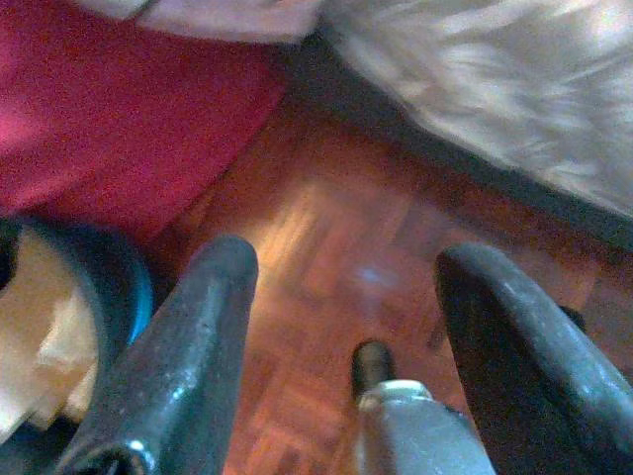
<question>What distance separates the spot at <29, 95> from the camera? Use a full sentence.</question>
<answer>Measured from the camera, the spot at <29, 95> is 26.6 centimeters away.</answer>
<question>distance between the spot at <518, 405> and the spot at <453, 130>? Use a full sentence.</question>
<answer>distance from the spot at <518, 405> to the spot at <453, 130> is roughly 33.8 centimeters</answer>
<question>From where this photo was taken, how far away is the spot at <453, 130>? Use a full sentence.</question>
<answer>Seen from the camera, the spot at <453, 130> lies at a depth of 36.3 centimeters.</answer>
<question>Depth to the spot at <518, 405>, please. Use a full sentence.</question>
<answer>Seen from the camera, the spot at <518, 405> lies at a depth of 6.4 centimeters.</answer>
<question>is the spot at <554, 72> behind the spot at <327, 258> depth-wise
Write 1 for yes and 0 for no.</question>
<answer>0</answer>
